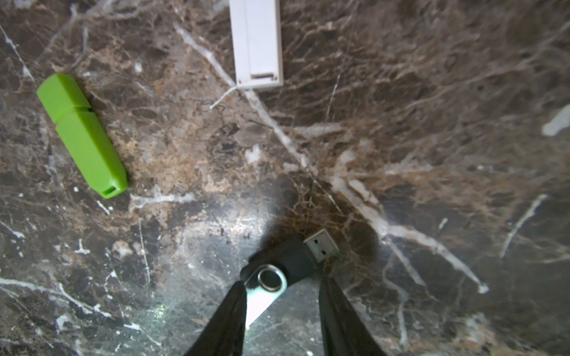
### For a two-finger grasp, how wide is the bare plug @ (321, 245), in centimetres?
about 1.2cm

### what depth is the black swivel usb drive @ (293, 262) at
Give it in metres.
about 0.093m

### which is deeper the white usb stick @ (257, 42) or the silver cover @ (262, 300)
the silver cover

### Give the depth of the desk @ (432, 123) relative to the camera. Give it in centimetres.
about 7.7cm

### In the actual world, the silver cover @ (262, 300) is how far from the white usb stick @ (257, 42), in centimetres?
about 10.6cm

